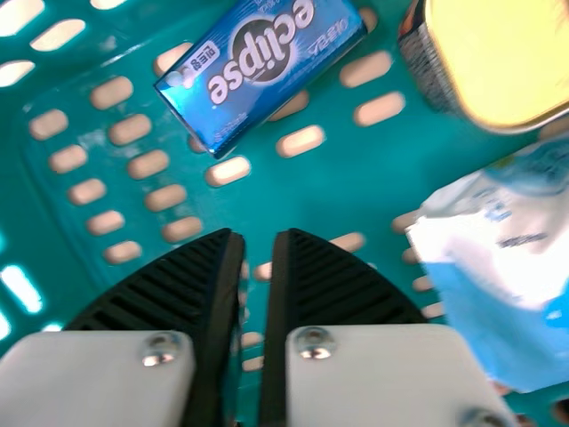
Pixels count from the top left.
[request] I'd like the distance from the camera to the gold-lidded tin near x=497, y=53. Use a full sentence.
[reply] The distance between the camera and the gold-lidded tin near x=497, y=53 comes out to 99 mm.
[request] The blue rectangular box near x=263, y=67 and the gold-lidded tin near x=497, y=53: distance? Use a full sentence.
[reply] The actual distance between the blue rectangular box near x=263, y=67 and the gold-lidded tin near x=497, y=53 is close to 78 mm.
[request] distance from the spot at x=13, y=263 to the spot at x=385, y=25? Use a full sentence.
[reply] The Euclidean distance from the spot at x=13, y=263 to the spot at x=385, y=25 measures 199 mm.
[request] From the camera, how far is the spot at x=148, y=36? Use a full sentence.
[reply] The range from the camera to the spot at x=148, y=36 is 150 mm.
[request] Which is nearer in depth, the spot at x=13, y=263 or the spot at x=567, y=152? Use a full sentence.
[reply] Of the spot at x=567, y=152 and the spot at x=13, y=263, the one nearer the lens is the spot at x=567, y=152.
